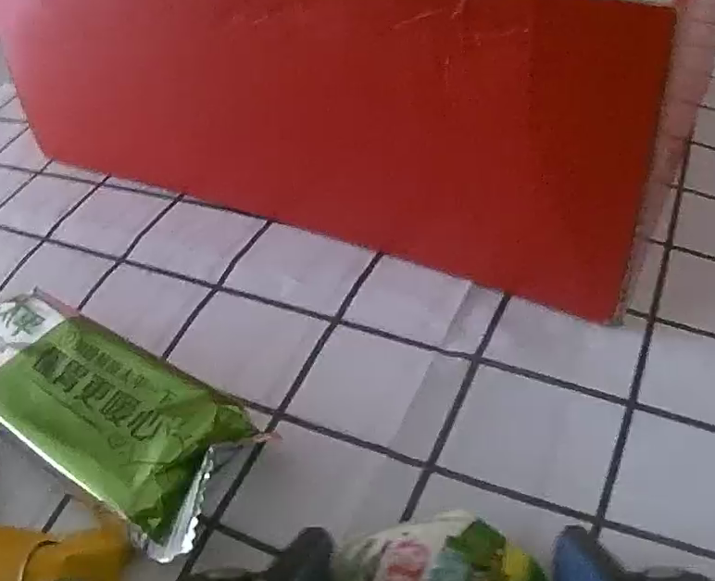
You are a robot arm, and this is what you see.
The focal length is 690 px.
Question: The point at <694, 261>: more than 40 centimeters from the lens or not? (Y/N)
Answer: N

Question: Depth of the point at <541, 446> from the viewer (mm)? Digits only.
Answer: 178

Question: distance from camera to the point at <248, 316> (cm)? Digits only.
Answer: 22.5

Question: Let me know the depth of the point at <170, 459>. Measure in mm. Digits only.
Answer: 165

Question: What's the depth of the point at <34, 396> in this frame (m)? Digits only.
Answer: 0.186

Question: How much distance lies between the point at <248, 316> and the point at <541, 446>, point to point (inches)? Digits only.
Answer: 4.0

